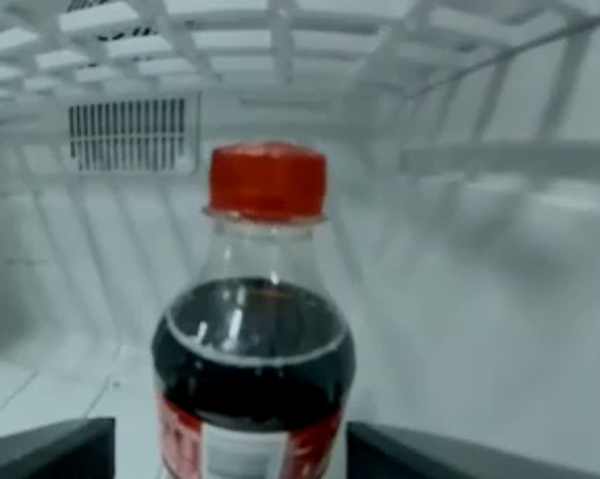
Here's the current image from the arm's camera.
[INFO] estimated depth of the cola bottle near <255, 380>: 6.4 centimetres
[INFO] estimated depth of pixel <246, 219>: 6.7 centimetres
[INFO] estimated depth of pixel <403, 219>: 16.6 centimetres
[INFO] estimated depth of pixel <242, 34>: 10.0 centimetres
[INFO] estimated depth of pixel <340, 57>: 11.3 centimetres
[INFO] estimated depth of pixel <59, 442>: 4.8 centimetres
